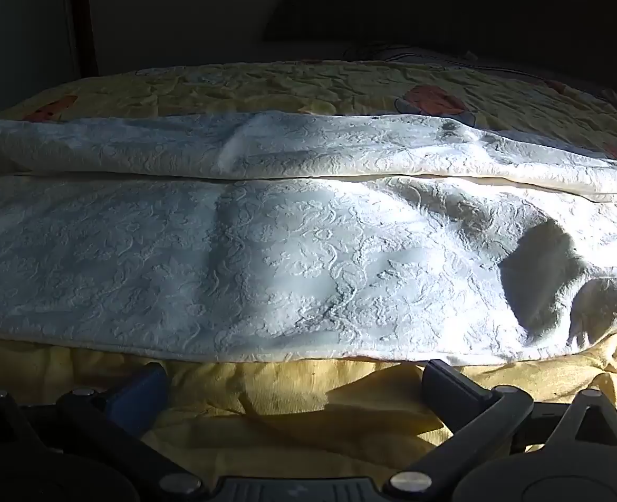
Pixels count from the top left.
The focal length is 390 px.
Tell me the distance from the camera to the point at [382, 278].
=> 18.2cm.
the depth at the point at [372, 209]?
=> 22.8cm.
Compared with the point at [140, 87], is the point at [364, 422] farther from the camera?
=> Nope.
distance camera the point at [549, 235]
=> 19.2cm.
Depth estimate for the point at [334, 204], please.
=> 23.5cm.
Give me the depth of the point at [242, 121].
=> 32.9cm.
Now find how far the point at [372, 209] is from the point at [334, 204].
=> 2.3cm.
